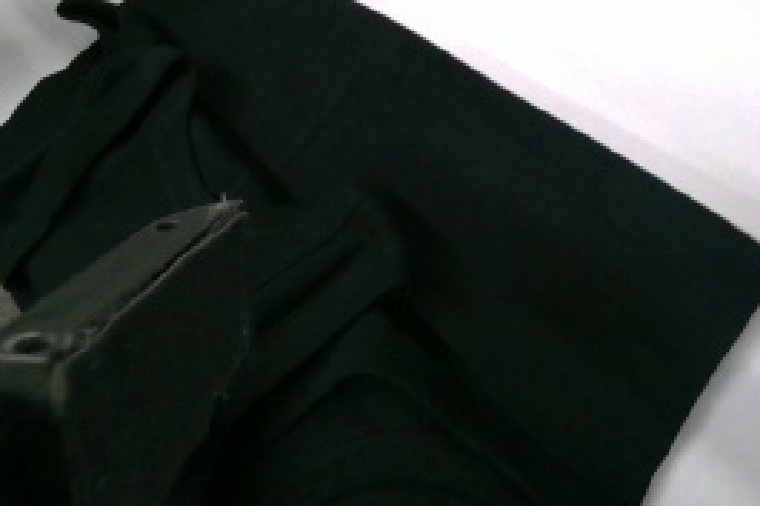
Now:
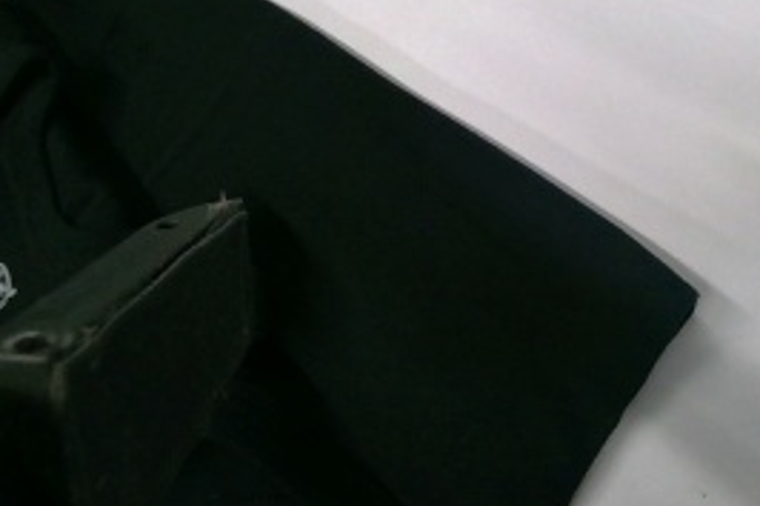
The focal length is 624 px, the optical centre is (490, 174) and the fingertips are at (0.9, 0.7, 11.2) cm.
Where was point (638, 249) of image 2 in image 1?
[725, 228]
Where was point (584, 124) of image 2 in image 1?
[668, 125]
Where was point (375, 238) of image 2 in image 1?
[492, 219]
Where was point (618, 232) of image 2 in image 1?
[706, 215]
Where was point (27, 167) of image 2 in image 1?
[175, 152]
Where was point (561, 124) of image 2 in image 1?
[648, 124]
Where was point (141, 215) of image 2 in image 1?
[278, 197]
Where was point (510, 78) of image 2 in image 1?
[602, 85]
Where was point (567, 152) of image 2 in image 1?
[655, 148]
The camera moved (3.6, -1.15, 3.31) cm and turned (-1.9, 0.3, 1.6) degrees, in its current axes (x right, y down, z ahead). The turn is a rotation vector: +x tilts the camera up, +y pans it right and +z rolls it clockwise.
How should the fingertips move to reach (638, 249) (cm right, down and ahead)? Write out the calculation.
In image 1: (725, 228)
Lens distortion: small
With the camera's turn undone = (725, 228) rotated by (1.9, -0.3, -1.6) degrees = (722, 201)
Parallax in x = 722 − 638 = 84 px
Pixels from centre = 722 − 490 = 232 px
Depth = (focal length × move right − pixels from centre × move ahead) / parallax = (624 × 3.6 − 232 × 3.31) / 84 = (2246.4 − 767.92) / 84 = 1478.48 / 84 = 17.6 cm
Right of the camera = (x − centre x) × depth / focal length = (638 − 490) × 17.6 / 624 = 4.2 cm
Down from the camera = (y − centre y) × depth / focal length = (249 − 174) × 17.6 / 624 = 2.1 cm
Offset = (right, down, depth) − fingertips = (4.2, 2.1, 17.6) − (0.9, 0.7, 11.2) = (3.3, 1.4, 6.4) cm
Would closing now pinch that exact spot? no
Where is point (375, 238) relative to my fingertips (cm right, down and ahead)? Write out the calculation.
In image 1: (492, 219)
Lens distortion: small
With the camera's turn undone = (492, 219) rotated by (1.9, -0.3, -1.6) degrees = (490, 198)
Parallax in x = 490 − 375 = 115 px
Pixels from centre = 490 − 490 = 0 px
Depth = (focal length × move right − pixels from centre × move ahead) / parallax = (624 × 3.6 − 0 × 3.31) / 115 = (2246.4 − 0) / 115 = 2246.4 / 115 = 19.5 cm
Right of the camera = (x − centre x) × depth / focal length = (375 − 490) × 19.5 / 624 = -3.6 cm
Down from the camera = (y − centre y) × depth / focal length = (238 − 174) × 19.5 / 624 = 2.0 cm
Offset = (right, down, depth) − fingertips = (-3.6, 2.0, 19.5) − (0.9, 0.7, 11.2) = (-4.5, 1.3, 8.3) cm
Would closing now pinch that exact spot? no
